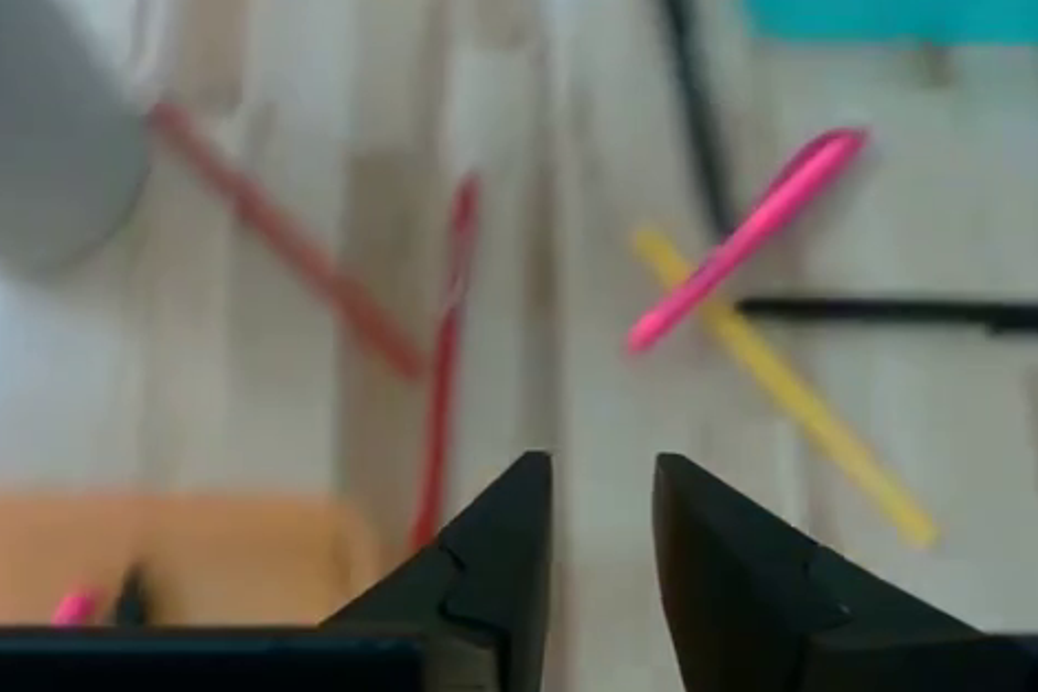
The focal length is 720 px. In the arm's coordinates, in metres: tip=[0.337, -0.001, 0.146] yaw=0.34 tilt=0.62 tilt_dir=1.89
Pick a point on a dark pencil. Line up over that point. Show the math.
Dark pencil: at (1008, 316)
Spot straight below the gripper: (575, 532)
Gap right in the image: about 0.173 m
Gap up in the image: about 0.082 m
Image right, in the arm's axes = (cos(yaw), sin(yaw)) = (cos(0.34), sin(0.34)) = (0.943, 0.333)
Image up, in the arm's axes = (-sin(yaw), cos(yaw)) = (-0.333, 0.943)
Move = gap right * image right + gap up * image up = 0.173 * (0.943, 0.333) + 0.082 * (-0.333, 0.943) = (0.136, 0.135) m
Goal = tip + move = (0.337, -0.001) + (0.136, 0.135) = (0.473, 0.134) m
Length of the move = sqrt(0.136^2 + 0.135^2) = 0.192 m
Lined up to begin with (within 0.02 m)? 0.192 >= 0.02, so no
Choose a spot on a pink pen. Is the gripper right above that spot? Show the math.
Pink pen: at (825, 157)
Spot straight below the gripper: (575, 532)
Gap right in the image: about 0.103 m
Gap up in the image: about 0.147 m
Image right, in the arm's axes = (cos(yaw), sin(yaw)) = (cos(0.34), sin(0.34)) = (0.943, 0.333)
Image up, in the arm's axes = (-sin(yaw), cos(yaw)) = (-0.333, 0.943)
Move = gap right * image right + gap up * image up = 0.103 * (0.943, 0.333) + 0.147 * (-0.333, 0.943) = (0.048, 0.173) m
Goal = tip + move = (0.337, -0.001) + (0.048, 0.173) = (0.385, 0.172) m
Length of the move = sqrt(0.048^2 + 0.173^2) = 0.180 m
Lined up (within 0.02 m)? 0.180 >= 0.02, so no
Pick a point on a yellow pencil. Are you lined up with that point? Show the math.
Yellow pencil: at (796, 399)
Spot straight below the gripper: (575, 532)
Gap right in the image: about 0.088 m
Gap up in the image: about 0.050 m
Image right, in the arm's axes = (cos(yaw), sin(yaw)) = (cos(0.34), sin(0.34)) = (0.943, 0.333)
Image up, in the arm's axes = (-sin(yaw), cos(yaw)) = (-0.333, 0.943)
Move = gap right * image right + gap up * image up = 0.088 * (0.943, 0.333) + 0.050 * (-0.333, 0.943) = (0.066, 0.076) m
Goal = tip + move = (0.337, -0.001) + (0.066, 0.076) = (0.403, 0.075) m
Length of the move = sqrt(0.066^2 + 0.076^2) = 0.101 m
Lined up (within 0.02 m)? 0.101 >= 0.02, so no
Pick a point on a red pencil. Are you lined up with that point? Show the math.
Red pencil: at (263, 214)
Spot straight below the gripper: (575, 532)
Gap right in the image: about -0.125 m
Gap up in the image: about 0.125 m
Image right, in the arm's axes = (cos(yaw), sin(yaw)) = (cos(0.34), sin(0.34)) = (0.943, 0.333)
Image up, in the arm's axes = (-sin(yaw), cos(yaw)) = (-0.333, 0.943)
Move = gap right * image right + gap up * image up = -0.125 * (0.943, 0.333) + 0.125 * (-0.333, 0.943) = (-0.160, 0.076) m
Goal = tip + move = (0.337, -0.001) + (-0.160, 0.076) = (0.177, 0.075) m
Length of the move = sqrt((-0.160)^2 + 0.076^2) = 0.177 m
Lined up (within 0.02 m)? 0.177 >= 0.02, so no
